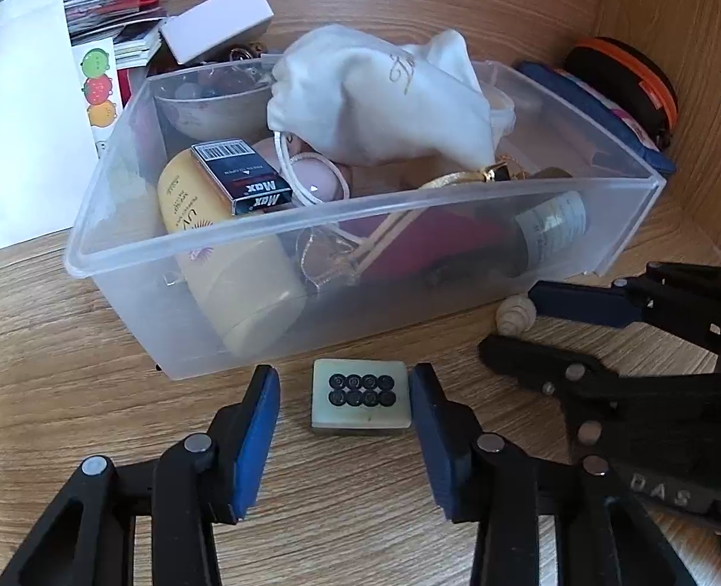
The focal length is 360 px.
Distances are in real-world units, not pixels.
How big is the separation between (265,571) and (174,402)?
0.072 meters

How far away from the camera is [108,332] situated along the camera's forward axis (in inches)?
5.38

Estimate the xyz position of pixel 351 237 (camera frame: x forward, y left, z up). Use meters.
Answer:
(0.098, 0.002, 0.015)

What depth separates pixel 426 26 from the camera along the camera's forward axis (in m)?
0.285

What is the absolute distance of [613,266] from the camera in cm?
20.6

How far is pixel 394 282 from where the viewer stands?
125mm

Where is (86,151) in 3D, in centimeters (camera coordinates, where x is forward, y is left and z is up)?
(15.4, 15.8, 8.1)

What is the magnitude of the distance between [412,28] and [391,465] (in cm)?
36.1

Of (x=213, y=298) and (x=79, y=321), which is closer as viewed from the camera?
(x=213, y=298)

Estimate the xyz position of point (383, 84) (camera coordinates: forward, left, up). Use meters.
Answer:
(0.115, -0.009, 0.075)

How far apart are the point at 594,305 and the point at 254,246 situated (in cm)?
14.8

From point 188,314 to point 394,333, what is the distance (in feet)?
0.287

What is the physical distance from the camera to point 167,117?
0.182m

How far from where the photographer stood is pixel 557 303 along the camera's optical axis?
0.158 meters

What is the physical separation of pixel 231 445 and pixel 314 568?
5.7cm

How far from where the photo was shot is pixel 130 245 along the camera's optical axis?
2.93 inches

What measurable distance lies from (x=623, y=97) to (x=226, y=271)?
1.385 ft

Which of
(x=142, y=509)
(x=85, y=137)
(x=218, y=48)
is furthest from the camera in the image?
(x=218, y=48)

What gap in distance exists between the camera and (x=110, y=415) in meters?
0.113

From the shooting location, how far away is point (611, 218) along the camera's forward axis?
0.149 metres

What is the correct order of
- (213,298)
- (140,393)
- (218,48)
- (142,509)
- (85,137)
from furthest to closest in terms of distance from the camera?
1. (218,48)
2. (85,137)
3. (140,393)
4. (213,298)
5. (142,509)

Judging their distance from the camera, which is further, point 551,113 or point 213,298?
point 551,113

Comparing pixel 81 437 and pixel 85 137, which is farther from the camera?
pixel 85 137
